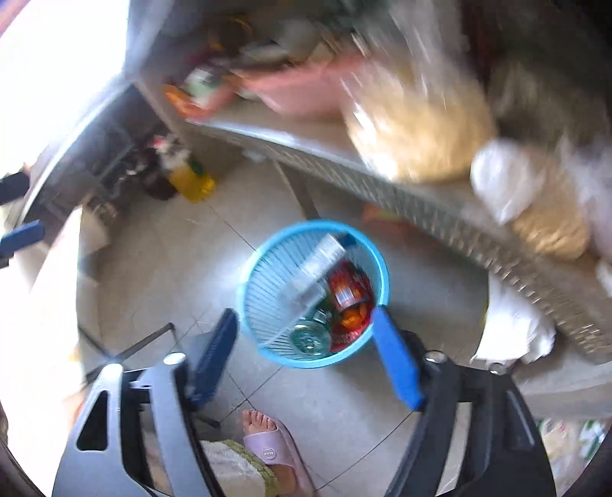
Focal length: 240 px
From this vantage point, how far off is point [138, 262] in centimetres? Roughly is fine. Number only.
96
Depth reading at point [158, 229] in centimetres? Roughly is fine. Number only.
103
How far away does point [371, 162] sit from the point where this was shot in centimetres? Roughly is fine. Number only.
24
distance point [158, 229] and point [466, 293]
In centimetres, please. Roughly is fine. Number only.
127
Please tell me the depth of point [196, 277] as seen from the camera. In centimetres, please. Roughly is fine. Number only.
77
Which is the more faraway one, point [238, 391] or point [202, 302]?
point [202, 302]
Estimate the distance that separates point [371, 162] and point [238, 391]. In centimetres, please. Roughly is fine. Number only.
59
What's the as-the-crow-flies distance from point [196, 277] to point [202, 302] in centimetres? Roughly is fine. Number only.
11
